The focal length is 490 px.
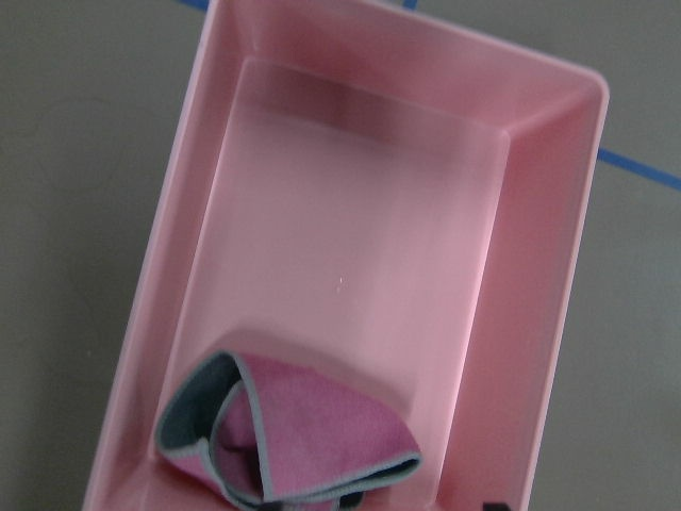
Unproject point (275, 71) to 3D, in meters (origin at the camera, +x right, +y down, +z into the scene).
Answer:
(-0.051, -0.138, 0.372)

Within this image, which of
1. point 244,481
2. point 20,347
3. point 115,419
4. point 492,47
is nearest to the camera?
point 115,419

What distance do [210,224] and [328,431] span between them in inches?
6.69

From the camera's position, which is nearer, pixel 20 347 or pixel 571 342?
pixel 20 347

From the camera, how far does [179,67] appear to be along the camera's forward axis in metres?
0.365

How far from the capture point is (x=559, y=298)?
0.305 meters

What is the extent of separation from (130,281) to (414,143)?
0.785 feet

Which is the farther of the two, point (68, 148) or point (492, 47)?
point (68, 148)

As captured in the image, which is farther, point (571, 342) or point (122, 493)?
point (571, 342)

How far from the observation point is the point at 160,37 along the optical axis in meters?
0.363

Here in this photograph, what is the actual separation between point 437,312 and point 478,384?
2.44 inches

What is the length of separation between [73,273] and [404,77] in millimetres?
276

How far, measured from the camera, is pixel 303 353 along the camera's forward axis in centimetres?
37.3

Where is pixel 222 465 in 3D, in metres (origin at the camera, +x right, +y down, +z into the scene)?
(-0.079, 0.141, 0.327)

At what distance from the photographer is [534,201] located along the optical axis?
1.159 feet

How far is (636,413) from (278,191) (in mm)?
356

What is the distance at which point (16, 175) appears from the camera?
34.7 centimetres

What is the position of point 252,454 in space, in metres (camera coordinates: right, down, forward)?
(-0.060, 0.135, 0.332)

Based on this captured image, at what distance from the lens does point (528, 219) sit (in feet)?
1.166

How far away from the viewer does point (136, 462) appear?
33.3cm

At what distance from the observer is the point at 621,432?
417 millimetres

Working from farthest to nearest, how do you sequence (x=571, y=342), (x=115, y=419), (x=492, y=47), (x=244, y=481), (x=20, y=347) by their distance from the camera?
(x=571, y=342) > (x=20, y=347) > (x=244, y=481) > (x=492, y=47) > (x=115, y=419)

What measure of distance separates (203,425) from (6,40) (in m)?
0.305
